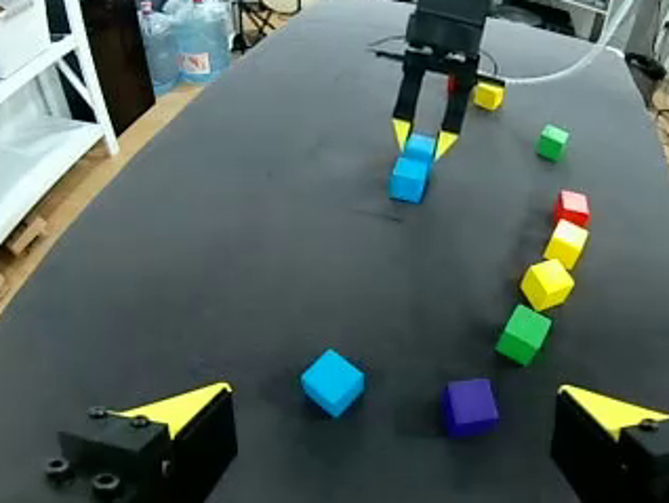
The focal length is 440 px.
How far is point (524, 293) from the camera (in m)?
0.375
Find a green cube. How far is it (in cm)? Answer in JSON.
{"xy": [524, 335], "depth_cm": 31.5}
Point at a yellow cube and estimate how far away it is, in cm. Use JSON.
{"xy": [548, 283], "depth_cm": 35.1}
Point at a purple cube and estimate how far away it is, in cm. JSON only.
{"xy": [468, 400], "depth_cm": 27.6}
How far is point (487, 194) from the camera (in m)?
0.467
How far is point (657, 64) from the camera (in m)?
2.226
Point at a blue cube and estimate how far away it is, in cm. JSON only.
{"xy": [333, 384], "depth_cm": 27.9}
